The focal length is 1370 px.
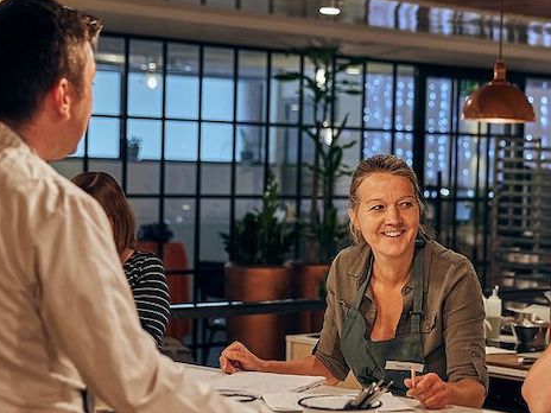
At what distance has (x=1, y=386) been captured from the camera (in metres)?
2.19

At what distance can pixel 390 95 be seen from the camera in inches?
509

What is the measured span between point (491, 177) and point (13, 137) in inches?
458

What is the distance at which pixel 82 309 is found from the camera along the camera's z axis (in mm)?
2127

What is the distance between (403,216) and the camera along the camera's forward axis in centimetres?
380

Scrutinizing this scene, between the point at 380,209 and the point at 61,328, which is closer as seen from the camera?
the point at 61,328

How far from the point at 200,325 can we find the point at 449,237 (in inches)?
116

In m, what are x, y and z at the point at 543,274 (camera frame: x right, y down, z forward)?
(2.44, 0.62, 12.36)

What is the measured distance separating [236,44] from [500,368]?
23.0 feet

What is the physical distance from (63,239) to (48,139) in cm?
25

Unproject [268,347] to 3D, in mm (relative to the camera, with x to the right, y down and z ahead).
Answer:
(-45, 984, 9573)

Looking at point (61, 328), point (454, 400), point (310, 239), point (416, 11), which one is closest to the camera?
point (61, 328)

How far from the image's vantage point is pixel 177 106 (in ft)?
38.2

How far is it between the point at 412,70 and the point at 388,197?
9.46 m

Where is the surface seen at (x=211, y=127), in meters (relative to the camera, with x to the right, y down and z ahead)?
(-0.55, -0.68, 11.88)

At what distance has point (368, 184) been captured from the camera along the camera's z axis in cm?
385

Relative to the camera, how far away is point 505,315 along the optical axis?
23.8ft

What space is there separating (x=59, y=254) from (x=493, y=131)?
460 inches

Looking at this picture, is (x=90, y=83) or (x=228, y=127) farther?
(x=228, y=127)

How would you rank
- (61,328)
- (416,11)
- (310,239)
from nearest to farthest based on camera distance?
(61,328) < (416,11) < (310,239)

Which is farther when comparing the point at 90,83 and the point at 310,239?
the point at 310,239

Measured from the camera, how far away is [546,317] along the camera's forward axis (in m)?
6.57

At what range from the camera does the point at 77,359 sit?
216cm
